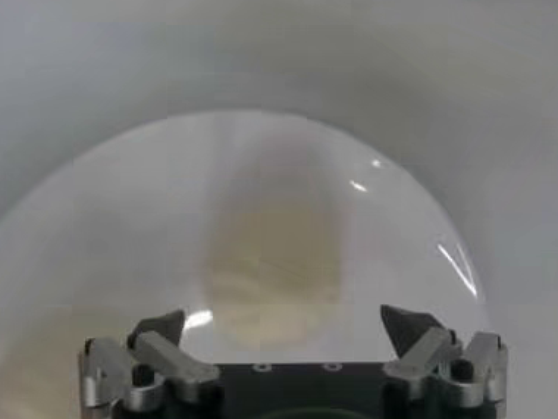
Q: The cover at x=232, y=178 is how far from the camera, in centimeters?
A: I'd estimate 26.0 centimeters.
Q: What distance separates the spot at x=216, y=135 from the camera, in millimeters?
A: 247 millimeters or so.
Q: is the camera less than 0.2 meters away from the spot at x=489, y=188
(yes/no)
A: no
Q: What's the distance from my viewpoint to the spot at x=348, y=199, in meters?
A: Its depth is about 0.280 meters.
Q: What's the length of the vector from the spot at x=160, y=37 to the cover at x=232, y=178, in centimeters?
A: The distance is about 8.7 centimeters.
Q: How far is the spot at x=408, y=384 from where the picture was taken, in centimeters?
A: Its depth is about 15.0 centimeters.
